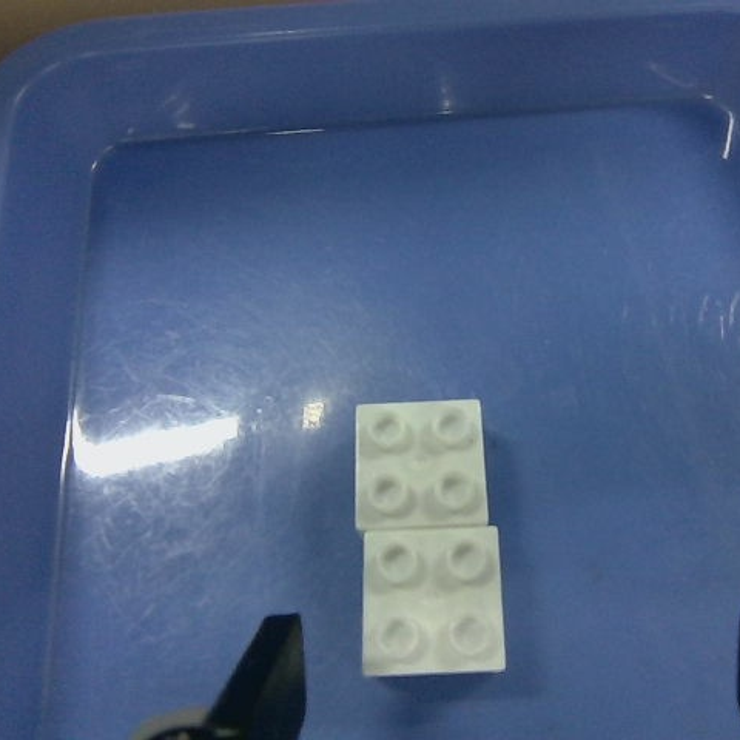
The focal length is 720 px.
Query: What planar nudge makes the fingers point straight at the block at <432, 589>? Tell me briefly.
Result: 1.9cm left and 0.7cm up, then it's aligned.
